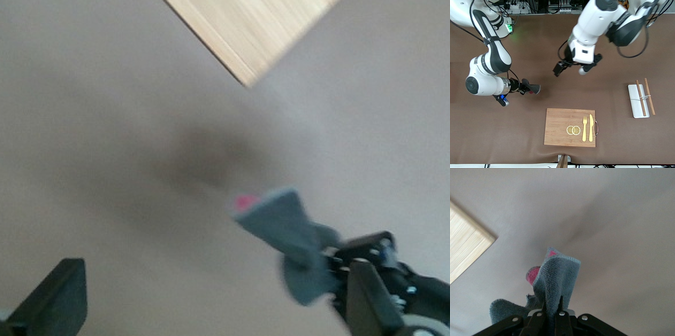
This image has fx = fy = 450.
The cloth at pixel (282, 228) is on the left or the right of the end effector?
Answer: From what I can see, right.
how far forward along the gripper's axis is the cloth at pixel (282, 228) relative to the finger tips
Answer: 22.2 cm in the pointing direction.
